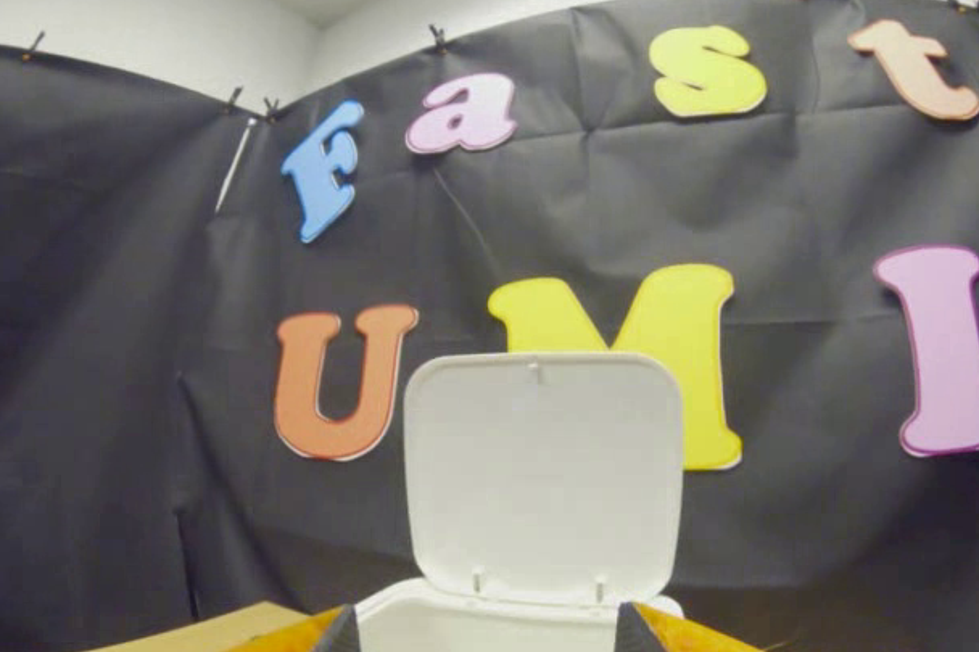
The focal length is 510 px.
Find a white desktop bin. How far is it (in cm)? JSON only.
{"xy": [525, 554], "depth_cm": 33.1}
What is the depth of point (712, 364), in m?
0.628
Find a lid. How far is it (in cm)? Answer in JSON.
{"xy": [540, 430], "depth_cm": 33.4}
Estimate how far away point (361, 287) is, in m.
0.904
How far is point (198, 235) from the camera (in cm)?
111.4
